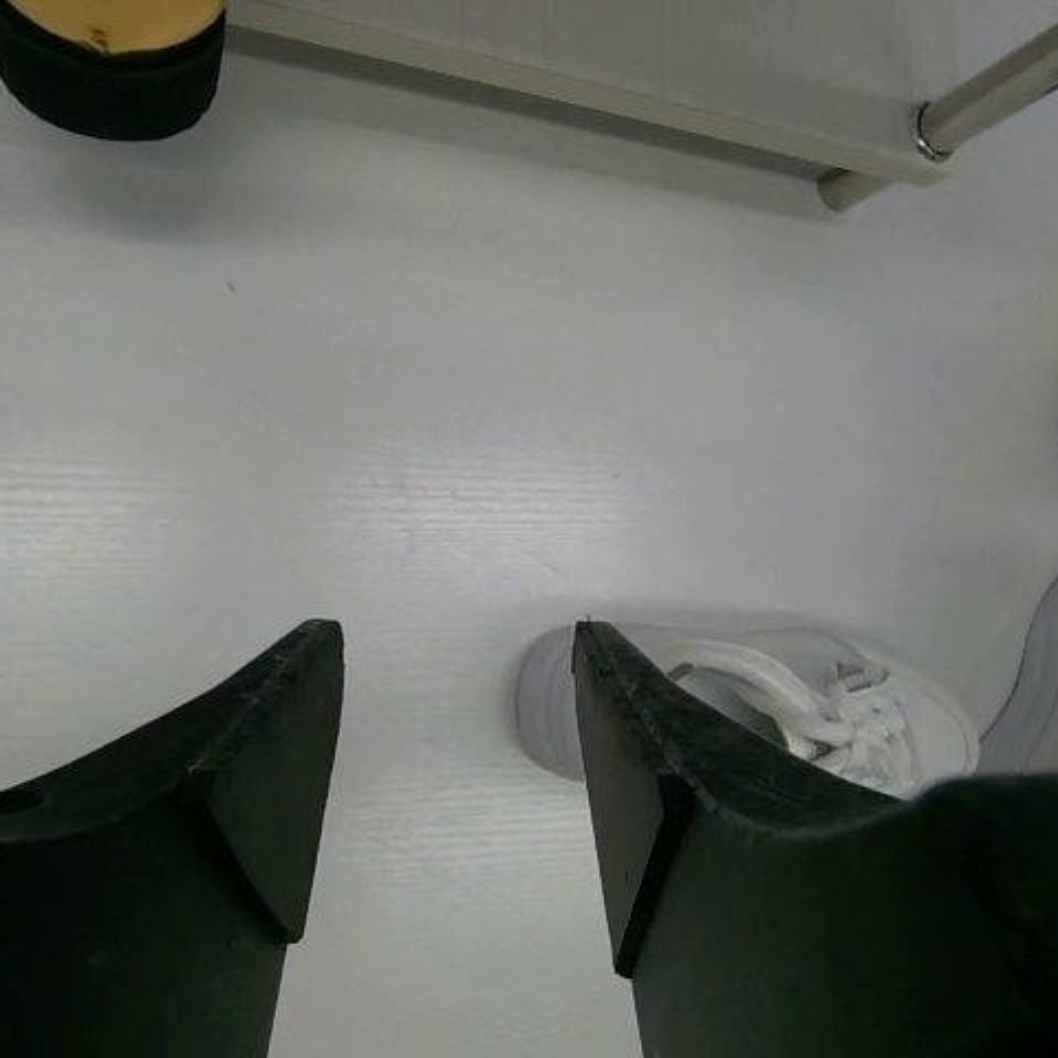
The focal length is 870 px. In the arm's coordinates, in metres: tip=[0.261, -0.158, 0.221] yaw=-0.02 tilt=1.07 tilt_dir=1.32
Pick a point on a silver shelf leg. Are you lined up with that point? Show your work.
Silver shelf leg: at (1030, 67)
Where the gripper would land if lowered vertically: (273, 650)
Offset right in the image ≈ 0.293 m
Offset up in the image ≈ 0.246 m
Image right, in the arm's axes = (cos(yaw), sin(yaw)) = (cos(-0.02), sin(-0.02)) = (1.000, -0.020)
Image up, in the arm's axes = (-sin(yaw), cos(yaw)) = (0.020, 1.000)
Move = offset right × image right + offset up × image up = 0.293 × (1.000, -0.020) + 0.246 × (0.020, 1.000) = (0.298, 0.240) m
Goal = tip + move = (0.261, -0.158) + (0.298, 0.240) = (0.559, 0.082) m
Distance to move = √(0.298² + 0.240²) = 0.383 m
Lined up (within 0.02 m)? 0.383 ≥ 0.02, so no
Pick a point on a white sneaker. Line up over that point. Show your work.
White sneaker: at (845, 706)
Where the gripper would land if lowered vertically: (273, 650)
Offset right in the image ≈ 0.229 m
Offset up in the image ≈ -0.025 m
Image right, in the arm's axes = (cos(yaw), sin(yaw)) = (cos(-0.02), sin(-0.02)) = (1.000, -0.020)
Image up, in the arm's axes = (-sin(yaw), cos(yaw)) = (0.020, 1.000)
Move = offset right × image right + offset up × image up = 0.229 × (1.000, -0.020) + (-0.025) × (0.020, 1.000) = (0.229, -0.030) m
Goal = tip + move = (0.261, -0.158) + (0.229, -0.030) = (0.490, -0.188) m
Distance to move = √(0.229² + (-0.030)²) = 0.231 m
Lined up before moving (within 0.02 m)? 0.231 ≥ 0.02, so no
